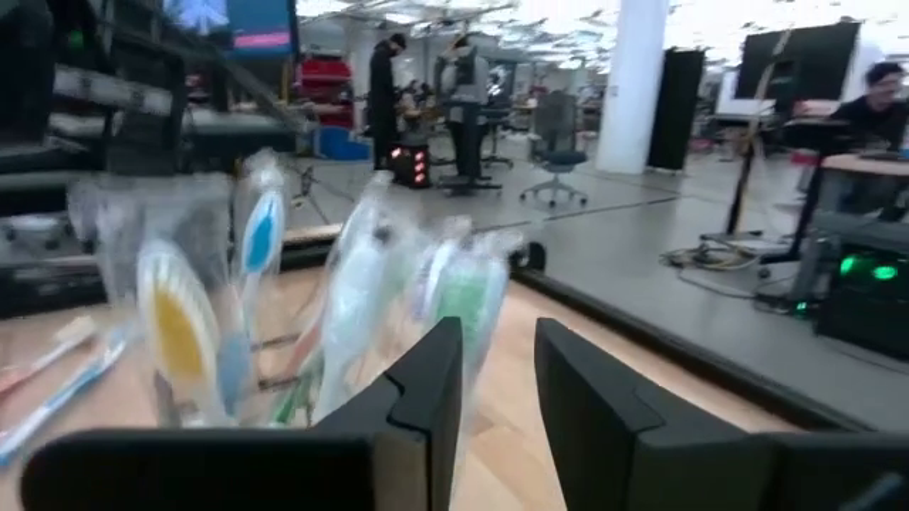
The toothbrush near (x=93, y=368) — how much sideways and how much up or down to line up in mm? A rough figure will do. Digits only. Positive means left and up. +306, -161
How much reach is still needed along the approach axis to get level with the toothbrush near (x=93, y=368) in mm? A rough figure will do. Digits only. 221
